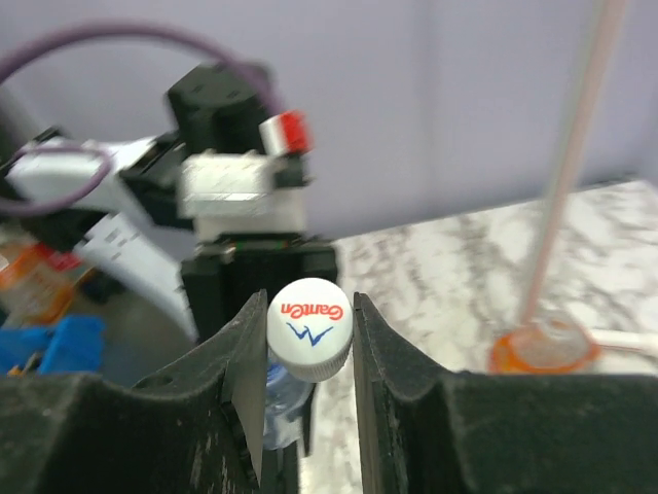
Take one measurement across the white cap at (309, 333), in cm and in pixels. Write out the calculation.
Physical size ~ 3.4 cm
Endpoints: (309, 278), (309, 381)
Apparent size = 381 - 278 = 103 px
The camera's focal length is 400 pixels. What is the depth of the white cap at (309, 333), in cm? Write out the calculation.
Distance from the camera = focal length * physical size / apparent size = 400 * 3.4 / 103 = 13.2 cm
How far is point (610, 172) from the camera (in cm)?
82.3
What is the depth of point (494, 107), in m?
0.688
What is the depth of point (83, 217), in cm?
47.1
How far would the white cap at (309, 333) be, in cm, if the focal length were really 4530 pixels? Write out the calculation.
Distance from the camera = focal length * physical size / apparent size = 4530 * 3.4 / 103 = 149.5 cm
